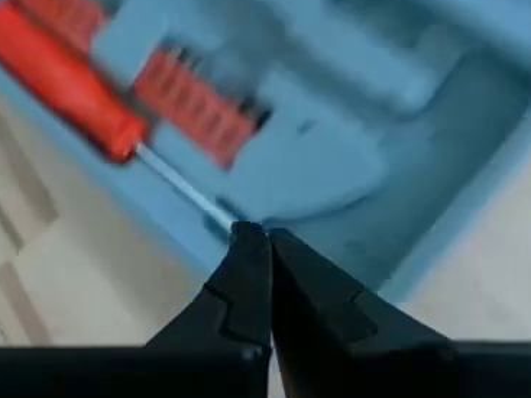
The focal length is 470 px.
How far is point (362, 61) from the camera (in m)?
0.16
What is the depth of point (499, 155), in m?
0.15
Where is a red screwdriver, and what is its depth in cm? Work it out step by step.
Position in the image: (54, 65)
Opposite edges: (91, 139), (122, 102)
Span in pixels = sqrt((122 - 91)**2 + (139 - 102)**2) = 48 px
Real span ~ 1.9 cm
Distance = focal length * real span / span in pixels = 470 * 1.9 / 48 = 18.6 cm
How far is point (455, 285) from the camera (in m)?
0.16
